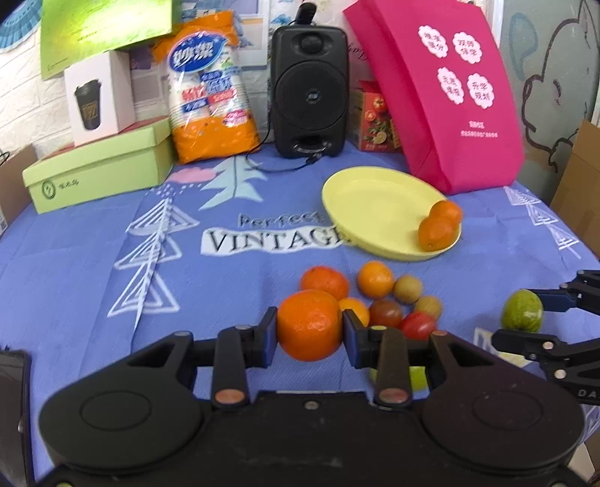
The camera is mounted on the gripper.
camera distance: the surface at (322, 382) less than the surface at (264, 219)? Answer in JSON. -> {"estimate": true}
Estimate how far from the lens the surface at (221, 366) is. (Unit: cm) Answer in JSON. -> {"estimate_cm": 7.2}
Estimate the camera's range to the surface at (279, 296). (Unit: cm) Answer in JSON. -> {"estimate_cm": 24.4}
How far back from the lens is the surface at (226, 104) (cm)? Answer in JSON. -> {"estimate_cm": 40.7}
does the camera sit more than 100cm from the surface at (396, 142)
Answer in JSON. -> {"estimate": false}
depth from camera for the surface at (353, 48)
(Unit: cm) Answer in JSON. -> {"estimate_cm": 45.6}
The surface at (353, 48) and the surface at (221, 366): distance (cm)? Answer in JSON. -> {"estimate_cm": 59.3}
